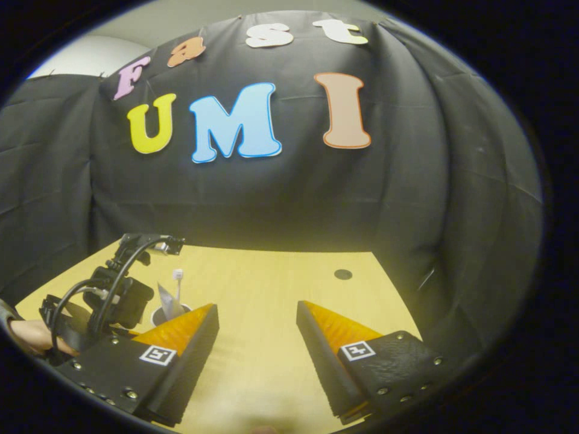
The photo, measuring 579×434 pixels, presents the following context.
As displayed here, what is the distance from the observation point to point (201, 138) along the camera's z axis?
0.624 meters

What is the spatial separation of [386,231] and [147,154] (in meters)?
1.045

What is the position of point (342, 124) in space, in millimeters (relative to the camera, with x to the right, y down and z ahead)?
(176, -323, 525)

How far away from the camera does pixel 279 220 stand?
0.679m

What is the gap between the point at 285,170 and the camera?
605mm

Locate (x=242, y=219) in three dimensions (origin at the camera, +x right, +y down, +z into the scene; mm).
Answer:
(-173, 9, 697)

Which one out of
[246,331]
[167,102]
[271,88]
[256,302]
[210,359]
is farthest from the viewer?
[167,102]

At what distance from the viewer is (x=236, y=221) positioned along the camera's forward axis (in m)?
0.702

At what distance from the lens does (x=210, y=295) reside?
435 mm

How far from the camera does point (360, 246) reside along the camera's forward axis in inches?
26.77

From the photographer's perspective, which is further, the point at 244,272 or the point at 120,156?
the point at 120,156

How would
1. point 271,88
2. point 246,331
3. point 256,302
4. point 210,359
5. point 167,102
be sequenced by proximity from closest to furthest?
point 210,359
point 246,331
point 256,302
point 271,88
point 167,102

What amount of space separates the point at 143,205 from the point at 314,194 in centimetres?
78.0

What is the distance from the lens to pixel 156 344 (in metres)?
0.064

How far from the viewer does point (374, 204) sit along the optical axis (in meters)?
0.619

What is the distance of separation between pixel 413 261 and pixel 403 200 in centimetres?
27.5

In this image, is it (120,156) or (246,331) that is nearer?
(246,331)

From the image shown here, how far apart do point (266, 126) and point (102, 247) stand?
124.1cm

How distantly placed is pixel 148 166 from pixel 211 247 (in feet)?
1.696

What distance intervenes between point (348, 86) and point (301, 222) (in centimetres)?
56.3

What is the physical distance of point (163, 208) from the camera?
72.7 centimetres

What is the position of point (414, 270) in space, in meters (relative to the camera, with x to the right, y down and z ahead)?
(0.517, 0.231, 0.633)
